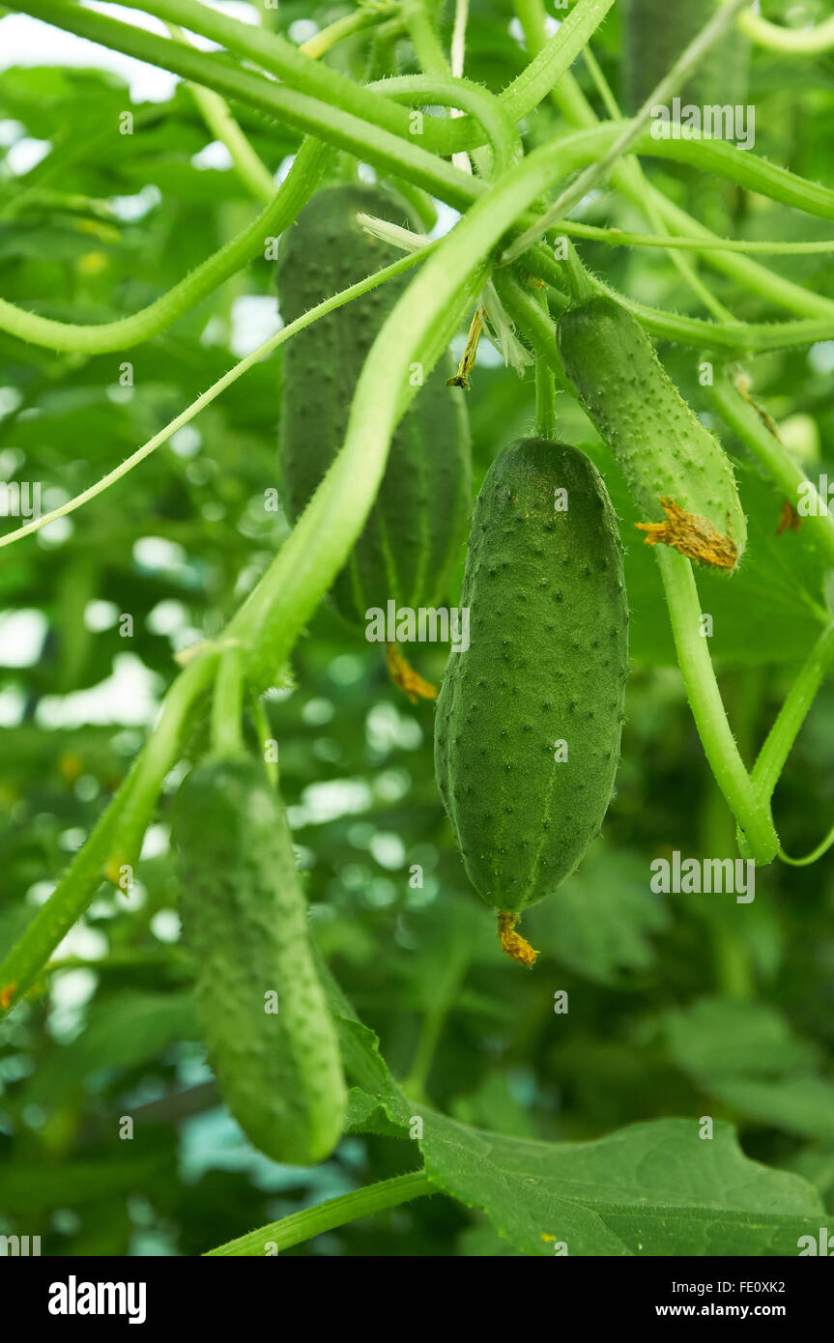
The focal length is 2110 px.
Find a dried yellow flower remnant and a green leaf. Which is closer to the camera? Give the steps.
Dried yellow flower remnant: pixel (692, 537), depth ≈ 43.5 cm
Green leaf: pixel (622, 1190), depth ≈ 56.6 cm
Compare the depths: 43.5 < 56.6
Answer: dried yellow flower remnant
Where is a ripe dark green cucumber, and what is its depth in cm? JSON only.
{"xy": [536, 675], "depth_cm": 45.4}
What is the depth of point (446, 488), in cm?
59.3
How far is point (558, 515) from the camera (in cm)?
46.2
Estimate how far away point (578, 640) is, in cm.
45.5
